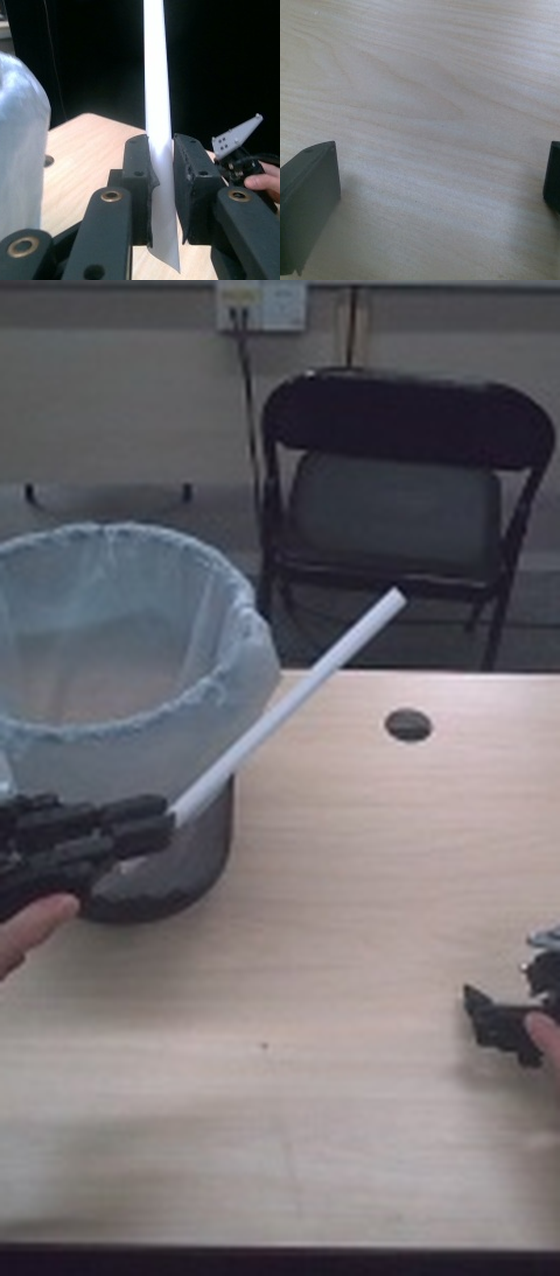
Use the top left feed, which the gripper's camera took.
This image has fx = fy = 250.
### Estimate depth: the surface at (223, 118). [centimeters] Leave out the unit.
113.8

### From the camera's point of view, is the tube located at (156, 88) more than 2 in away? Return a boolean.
true

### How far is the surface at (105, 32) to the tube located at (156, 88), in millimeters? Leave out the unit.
1408

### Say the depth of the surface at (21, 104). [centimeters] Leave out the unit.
13.4

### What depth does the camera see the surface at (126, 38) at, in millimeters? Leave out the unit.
1354

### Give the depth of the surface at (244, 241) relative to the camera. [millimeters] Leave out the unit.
55

